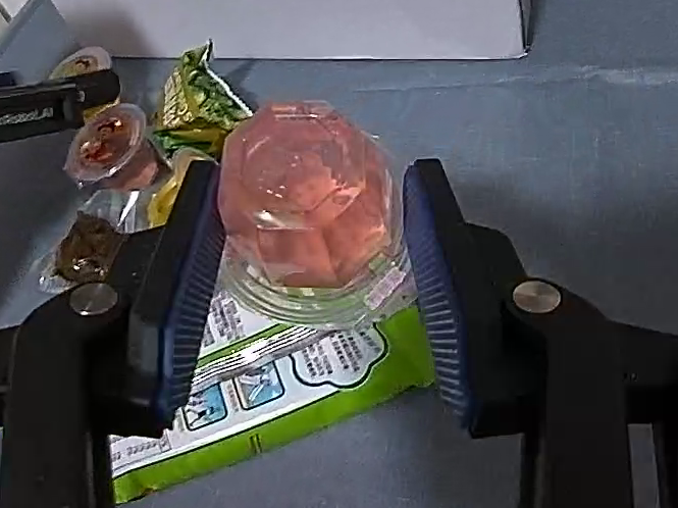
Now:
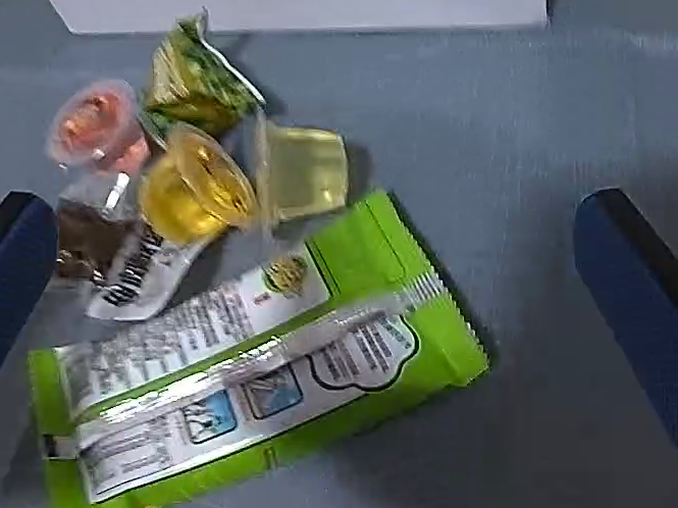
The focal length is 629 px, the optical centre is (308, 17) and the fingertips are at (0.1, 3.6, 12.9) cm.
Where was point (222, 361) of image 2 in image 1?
[217, 359]
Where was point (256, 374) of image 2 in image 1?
[245, 371]
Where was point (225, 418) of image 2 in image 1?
[217, 408]
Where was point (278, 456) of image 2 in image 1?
[263, 443]
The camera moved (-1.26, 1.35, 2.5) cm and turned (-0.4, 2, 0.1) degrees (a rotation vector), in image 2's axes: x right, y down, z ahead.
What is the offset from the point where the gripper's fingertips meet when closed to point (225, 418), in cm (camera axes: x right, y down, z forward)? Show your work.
Match in image 1: (217, 408)
Lens distortion: too large to triangulate
Depth: about 16.1 cm
Right of the camera: about -2.5 cm
Down from the camera: about 12.2 cm
From the fingertips = (right, down, depth) - fingertips = (-2.5, 12.2, 16.1) - (0.1, 3.6, 12.9) = (-2.6, 8.6, 3.2) cm
Is that point where the fingertips would close? no
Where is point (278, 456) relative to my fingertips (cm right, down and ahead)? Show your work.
Match in image 1: (263, 443)
Lens distortion: too large to triangulate
Depth: about 15.4 cm
Right of the camera: about -0.9 cm
Down from the camera: about 13.1 cm
From the fingertips = (right, down, depth) - fingertips = (-0.9, 13.1, 15.4) - (0.1, 3.6, 12.9) = (-1.0, 9.5, 2.5) cm
Is that point where the fingertips would close? no
